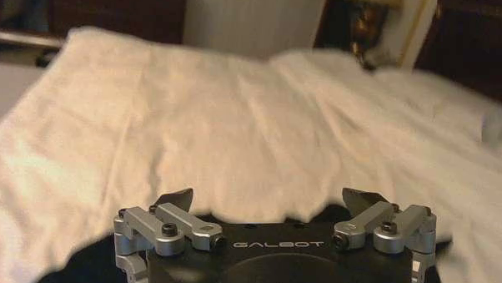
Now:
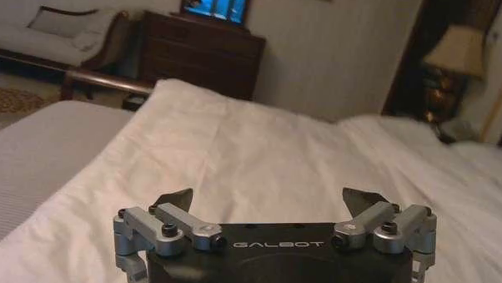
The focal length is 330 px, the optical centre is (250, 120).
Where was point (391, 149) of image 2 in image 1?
[318, 80]
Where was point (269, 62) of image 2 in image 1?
[196, 4]
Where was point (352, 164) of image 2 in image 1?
[282, 98]
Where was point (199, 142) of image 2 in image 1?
[122, 91]
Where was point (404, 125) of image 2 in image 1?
[331, 57]
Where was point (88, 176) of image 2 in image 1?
out of view
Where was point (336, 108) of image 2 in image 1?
[269, 48]
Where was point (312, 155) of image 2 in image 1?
[242, 94]
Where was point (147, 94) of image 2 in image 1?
[57, 47]
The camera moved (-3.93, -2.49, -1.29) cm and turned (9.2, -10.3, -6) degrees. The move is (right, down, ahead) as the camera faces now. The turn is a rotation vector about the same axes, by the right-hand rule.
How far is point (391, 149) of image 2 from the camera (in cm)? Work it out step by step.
Match in image 1: (318, 80)
Lens distortion: small
Corrected for the turn = (318, 80) rotated by (-9.2, 10.3, 6) degrees = (384, 143)
Parallax in x = 384 - 391 = -7 px, too small to triangulate
Estimated depth ≈ 140.6 cm
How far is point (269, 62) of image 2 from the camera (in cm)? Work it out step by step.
Match in image 1: (196, 4)
Lens distortion: small
Corrected for the turn = (196, 4) rotated by (-9.2, 10.3, 6) degrees = (266, 60)
Parallax in x = 266 - 269 = -3 px, too small to triangulate
Estimated depth ≈ 367.4 cm
